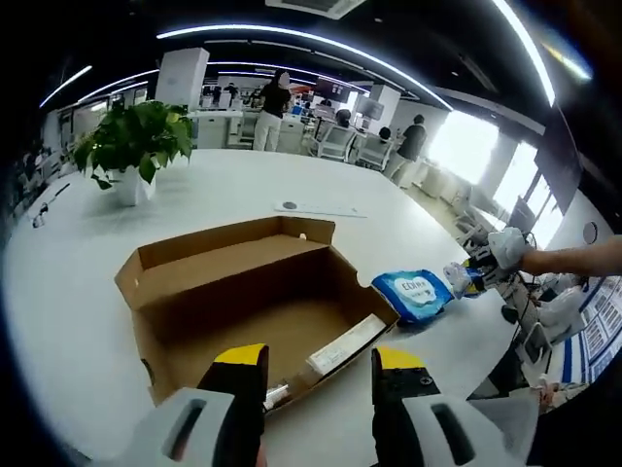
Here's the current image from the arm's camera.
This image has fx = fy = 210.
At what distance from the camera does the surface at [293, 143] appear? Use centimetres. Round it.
266 centimetres
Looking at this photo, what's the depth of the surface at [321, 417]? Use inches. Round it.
8 inches
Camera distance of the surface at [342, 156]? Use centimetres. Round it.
266 centimetres
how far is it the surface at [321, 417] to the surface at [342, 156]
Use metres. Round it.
2.94 metres
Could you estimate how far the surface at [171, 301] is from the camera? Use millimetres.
182 millimetres
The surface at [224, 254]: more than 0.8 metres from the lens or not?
no
